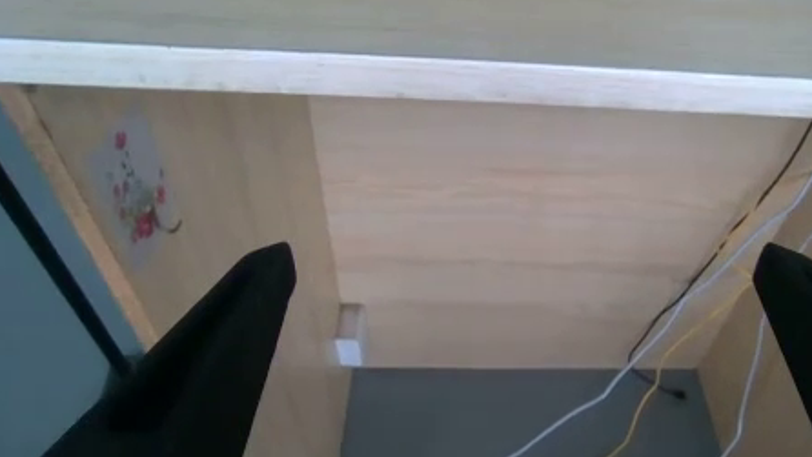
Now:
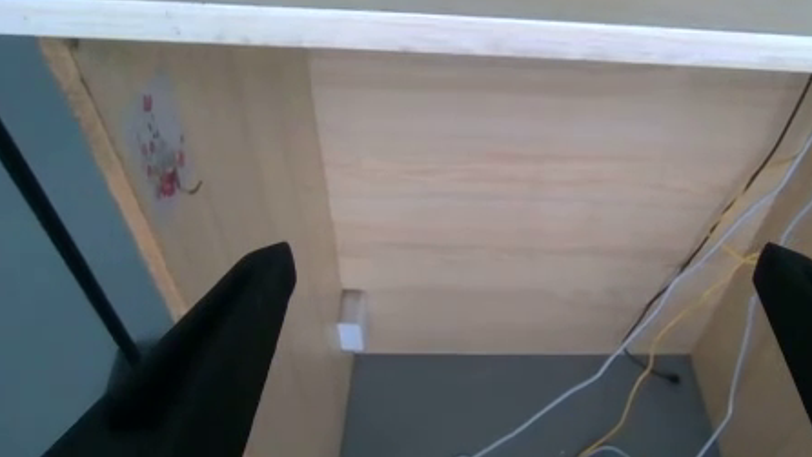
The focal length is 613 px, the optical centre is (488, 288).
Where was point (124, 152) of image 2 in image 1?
[93, 196]
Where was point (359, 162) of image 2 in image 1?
[358, 177]
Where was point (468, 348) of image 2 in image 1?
[470, 363]
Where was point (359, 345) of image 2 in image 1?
[358, 360]
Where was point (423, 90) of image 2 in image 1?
[423, 104]
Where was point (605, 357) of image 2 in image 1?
[613, 373]
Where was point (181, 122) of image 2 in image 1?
[160, 156]
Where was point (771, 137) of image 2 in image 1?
[784, 152]
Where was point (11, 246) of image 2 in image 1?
[5, 256]
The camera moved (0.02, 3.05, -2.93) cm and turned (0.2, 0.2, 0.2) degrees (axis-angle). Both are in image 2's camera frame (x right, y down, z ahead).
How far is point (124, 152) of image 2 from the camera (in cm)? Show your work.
Match in image 1: (93, 196)
Lens distortion: small
Corrected for the turn = (93, 196) rotated by (-0.2, -0.2, -0.2) degrees = (90, 199)
Parallax in y = 199 − 152 = 47 px
Pixels from centre = 199 − 288 = -89 px
Depth = (focal length × move down − pixels from centre × move ahead) ÷ parallax = (613 × 3.05 − (-89) × (-2.93)) ÷ 47 = (1869.65 − 260.77) ÷ 47 = 1608.88 ÷ 47 = 34.2 cm
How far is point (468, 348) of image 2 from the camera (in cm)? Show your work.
Match in image 1: (470, 363)
Lens distortion: small
Corrected for the turn = (470, 363) rotated by (-0.2, -0.2, -0.2) degrees = (468, 365)
Parallax in y = 365 − 348 = 17 px
Pixels from centre = 365 − 288 = 77 px
Depth = (focal length × move down − pixels from centre × move ahead) ÷ parallax = (613 × 3.05 − 77 × (-2.93)) ÷ 17 = (1869.65 − (-225.61)) ÷ 17 = 2095.26 ÷ 17 = 123.3 cm
